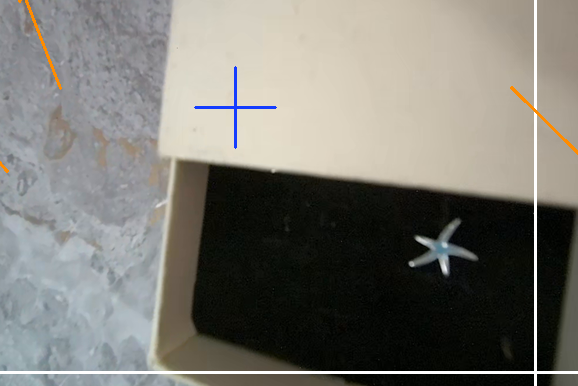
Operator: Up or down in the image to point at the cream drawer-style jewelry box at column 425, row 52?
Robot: Nudge it up.
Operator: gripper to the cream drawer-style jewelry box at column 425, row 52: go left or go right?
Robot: I'd say right.
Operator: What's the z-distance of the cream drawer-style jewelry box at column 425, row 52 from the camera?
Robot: The camera is 0.063 metres from the cream drawer-style jewelry box at column 425, row 52.
